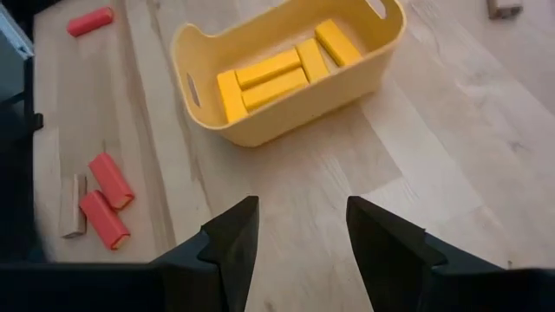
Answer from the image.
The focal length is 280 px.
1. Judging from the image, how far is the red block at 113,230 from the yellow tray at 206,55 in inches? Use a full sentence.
A straight line from the red block at 113,230 to the yellow tray at 206,55 would be 8.6 inches long.
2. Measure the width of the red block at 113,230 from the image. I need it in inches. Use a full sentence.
To fit around the red block at 113,230, the fingers should spread 1.1 inches.
